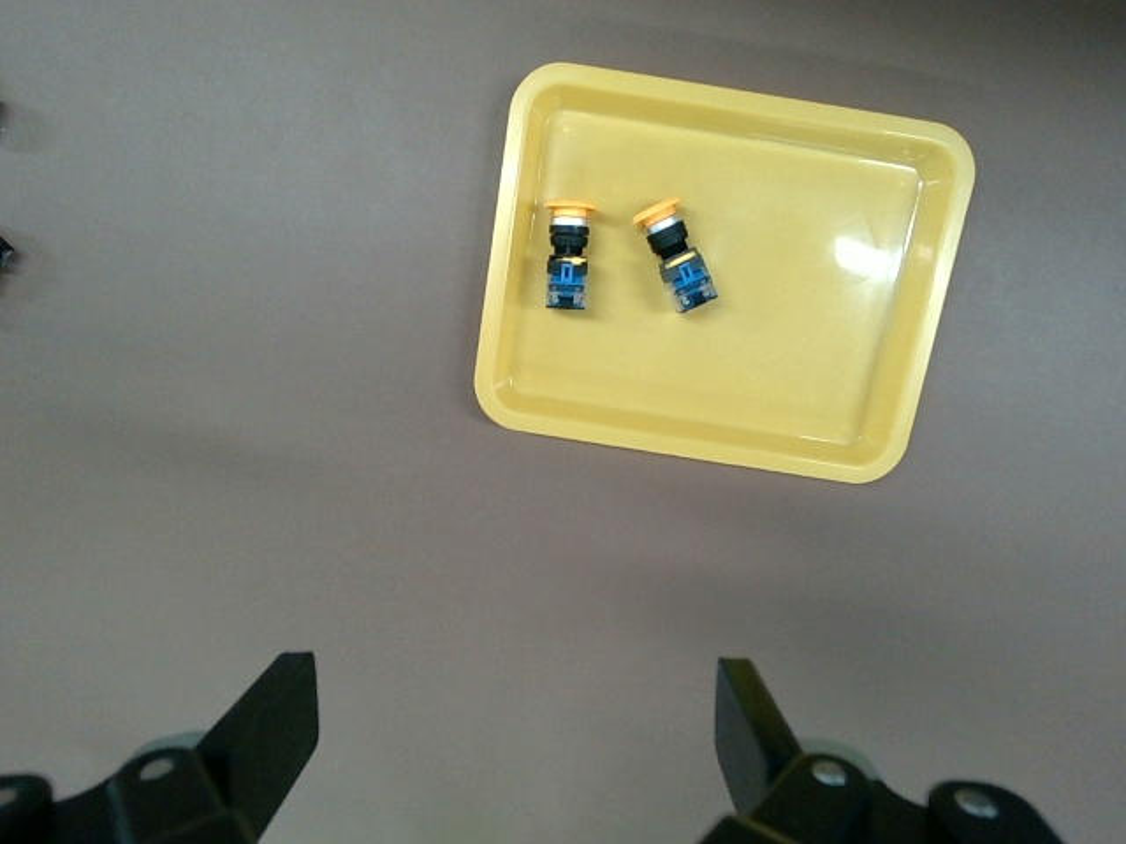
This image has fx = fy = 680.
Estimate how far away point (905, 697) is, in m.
0.580
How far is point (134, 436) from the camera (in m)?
0.562
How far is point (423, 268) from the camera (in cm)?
52.9
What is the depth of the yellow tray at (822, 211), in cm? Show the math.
Actual size ≈ 33.2 cm
Edges: (493, 239), (940, 309)
Apparent size = sqrt((940 - 493)^2 + (309 - 239)^2) = 452 px
Depth = focal length * actual size / apparent size = 680 * 33.2 / 452 = 49.9 cm
